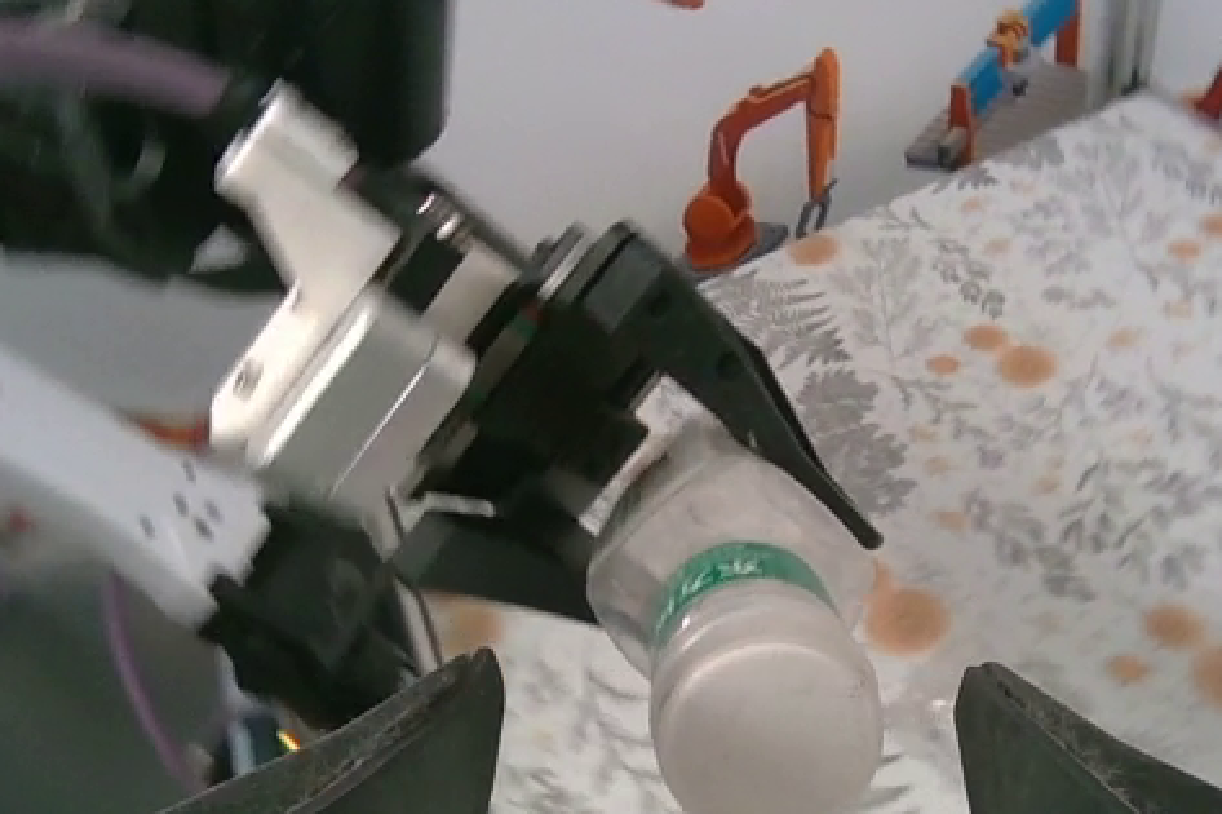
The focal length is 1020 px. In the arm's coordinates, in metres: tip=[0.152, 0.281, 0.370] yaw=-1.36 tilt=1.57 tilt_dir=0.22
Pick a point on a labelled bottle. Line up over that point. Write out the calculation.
Labelled bottle: pixel (729, 585)
Going straight down, the gripper lands at: (757, 767)
Offset right in the image ≈ -0.004 m
Offset up in the image ≈ 0.037 m
Image right, in the arm's axes = (cos(yaw), sin(yaw)) = (cos(-1.36), sin(-1.36)) = (0.209, -0.978)
Image up, in the arm's axes = (-sin(yaw), cos(yaw)) = (0.978, 0.209)
Move = offset right * image right + offset up * image up = -0.004 * (0.209, -0.978) + 0.037 * (0.978, 0.209) = (0.035, 0.012) m
Target = tip + move = (0.152, 0.281) + (0.035, 0.012) = (0.187, 0.293) m
Length of the move = sqrt(0.035^2 + 0.012^2) = 0.037 m
Lined up before moving (within 0.02 m)? 0.037 >= 0.02, so no
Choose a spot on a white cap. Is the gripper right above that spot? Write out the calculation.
White cap: pixel (766, 683)
Going straight down, the gripper lands at: (757, 767)
Offset right in the image ≈ 0.003 m
Offset up in the image ≈ 0.010 m
Image right, in the arm's axes = (cos(yaw), sin(yaw)) = (cos(-1.36), sin(-1.36)) = (0.209, -0.978)
Image up, in the arm's axes = (-sin(yaw), cos(yaw)) = (0.978, 0.209)
Move = offset right * image right + offset up * image up = 0.003 * (0.209, -0.978) + 0.010 * (0.978, 0.209) = (0.010, -0.001) m
Target = tip + move = (0.152, 0.281) + (0.010, -0.001) = (0.162, 0.280) m
Length of the move = sqrt(0.010^2 + (-0.001)^2) = 0.010 m
Lined up (within 0.02 m)? 0.010 < 0.02, so yes
